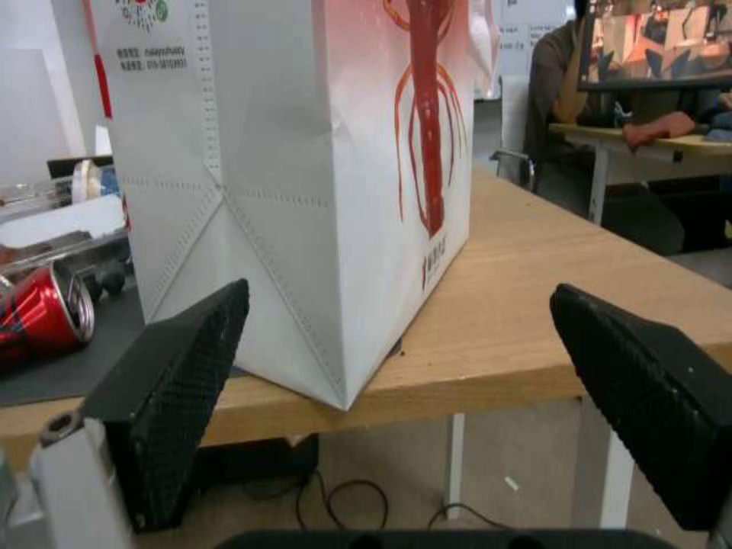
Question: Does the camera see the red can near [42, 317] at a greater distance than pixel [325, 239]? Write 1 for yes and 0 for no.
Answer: 1

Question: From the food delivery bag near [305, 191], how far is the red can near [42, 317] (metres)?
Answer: About 0.222 metres

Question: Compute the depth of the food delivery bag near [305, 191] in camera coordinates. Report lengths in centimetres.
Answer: About 19.0 centimetres

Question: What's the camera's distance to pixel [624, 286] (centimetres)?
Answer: About 31.4 centimetres

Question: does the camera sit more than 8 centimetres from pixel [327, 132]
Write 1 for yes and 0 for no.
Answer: 1

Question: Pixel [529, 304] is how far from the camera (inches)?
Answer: About 11.4 inches

